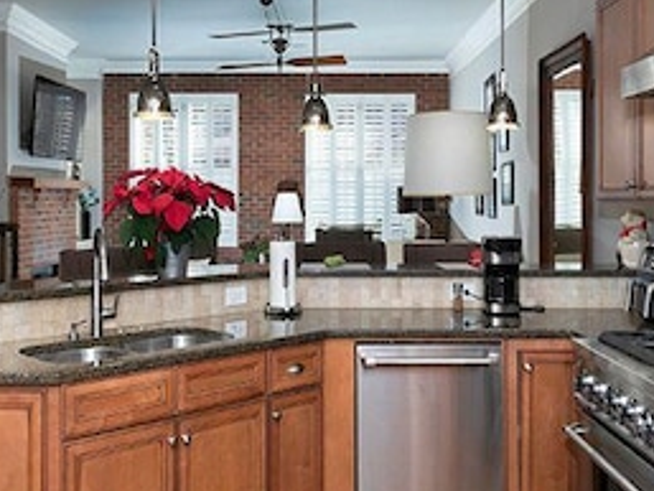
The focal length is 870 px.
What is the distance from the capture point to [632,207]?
4.04 meters

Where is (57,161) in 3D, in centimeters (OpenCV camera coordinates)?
(-270, -84, 862)

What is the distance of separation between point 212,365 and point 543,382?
1287 millimetres

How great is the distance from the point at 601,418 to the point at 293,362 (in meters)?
1.11

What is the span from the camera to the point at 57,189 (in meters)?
8.52

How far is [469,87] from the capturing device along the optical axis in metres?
9.05

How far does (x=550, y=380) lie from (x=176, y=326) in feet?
4.80

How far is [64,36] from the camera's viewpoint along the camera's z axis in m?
8.34

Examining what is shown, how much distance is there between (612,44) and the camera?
3.60 metres

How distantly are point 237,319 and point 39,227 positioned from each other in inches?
203

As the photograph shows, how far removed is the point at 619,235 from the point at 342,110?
6.29 m

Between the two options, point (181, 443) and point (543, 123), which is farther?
point (543, 123)

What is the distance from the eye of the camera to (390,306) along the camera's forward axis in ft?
13.0

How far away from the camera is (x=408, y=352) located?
3.39 meters

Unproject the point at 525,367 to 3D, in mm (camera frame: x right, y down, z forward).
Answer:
(754, 462, 3381)

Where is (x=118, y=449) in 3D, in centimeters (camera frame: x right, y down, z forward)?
(-65, 63, 272)

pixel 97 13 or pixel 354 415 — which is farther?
pixel 97 13

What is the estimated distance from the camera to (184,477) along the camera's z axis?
294 cm

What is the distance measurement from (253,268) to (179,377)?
105 cm

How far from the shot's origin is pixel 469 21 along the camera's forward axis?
25.9 feet

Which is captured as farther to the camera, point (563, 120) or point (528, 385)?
point (563, 120)

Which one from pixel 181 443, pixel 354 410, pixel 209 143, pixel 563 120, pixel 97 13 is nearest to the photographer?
pixel 181 443

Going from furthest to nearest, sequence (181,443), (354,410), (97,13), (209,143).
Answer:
(209,143), (97,13), (354,410), (181,443)
